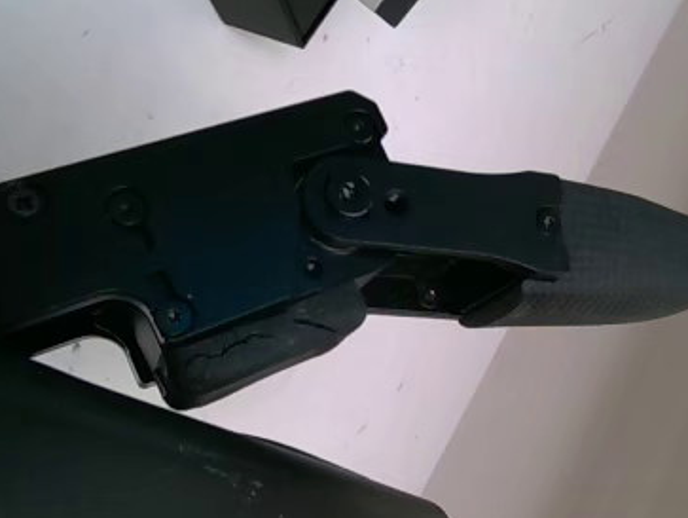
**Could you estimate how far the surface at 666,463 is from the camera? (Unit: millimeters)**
853 mm.

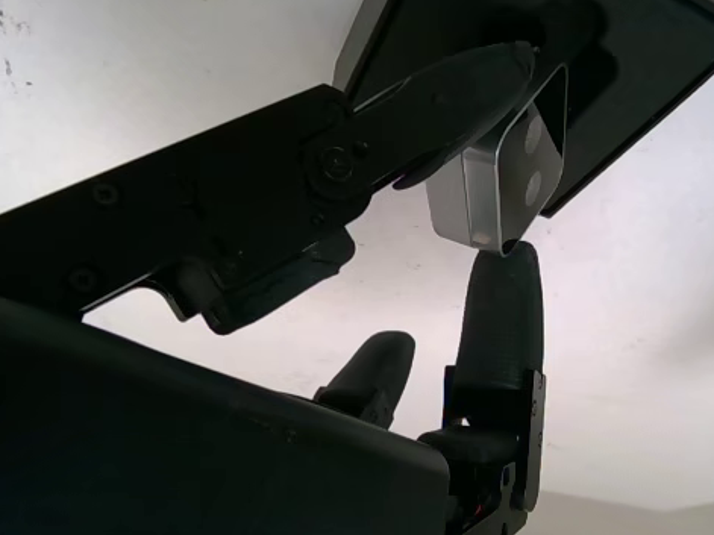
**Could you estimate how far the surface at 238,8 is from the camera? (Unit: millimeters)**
200 mm.

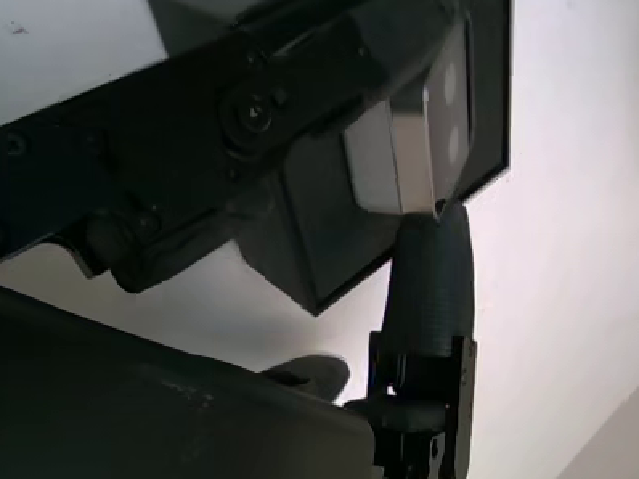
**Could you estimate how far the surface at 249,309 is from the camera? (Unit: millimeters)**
218 mm.

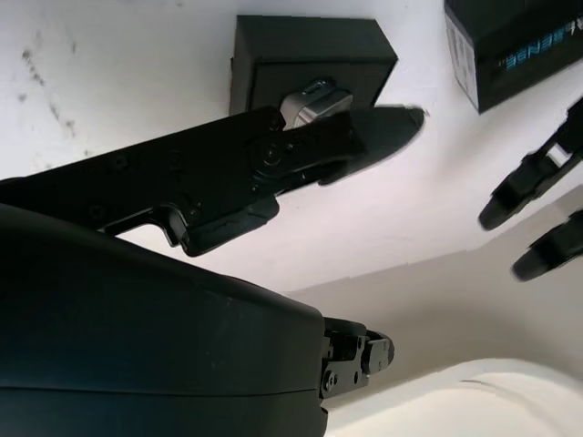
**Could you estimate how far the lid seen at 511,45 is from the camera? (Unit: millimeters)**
219 mm.

